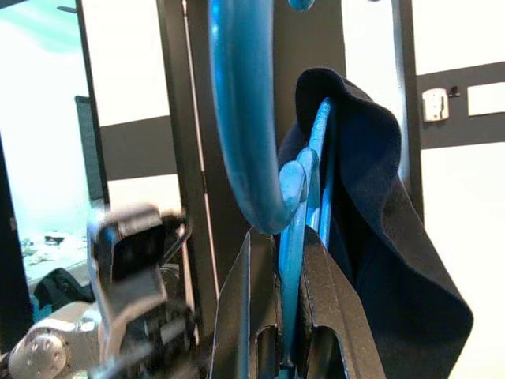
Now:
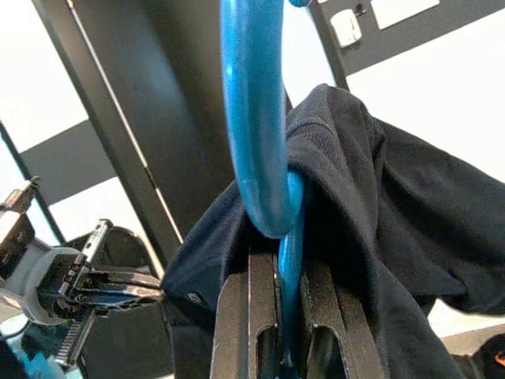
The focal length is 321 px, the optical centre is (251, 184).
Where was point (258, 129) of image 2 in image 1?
moved
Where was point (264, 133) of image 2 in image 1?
moved
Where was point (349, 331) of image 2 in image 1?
on the gripper
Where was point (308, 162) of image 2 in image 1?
moved
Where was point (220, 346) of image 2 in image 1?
on the gripper
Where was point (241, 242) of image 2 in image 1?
on the gripper
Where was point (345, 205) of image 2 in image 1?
moved
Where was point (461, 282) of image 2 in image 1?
out of view
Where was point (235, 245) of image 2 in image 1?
on the gripper
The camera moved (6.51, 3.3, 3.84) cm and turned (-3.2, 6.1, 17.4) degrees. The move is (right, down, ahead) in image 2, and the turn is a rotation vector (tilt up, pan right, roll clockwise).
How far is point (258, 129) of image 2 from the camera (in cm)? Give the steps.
In image 1: it moved, so can't triangulate
Estimated depth ≈ 5.6 cm
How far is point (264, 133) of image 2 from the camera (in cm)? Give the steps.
In image 1: it moved, so can't triangulate
Estimated depth ≈ 5.7 cm
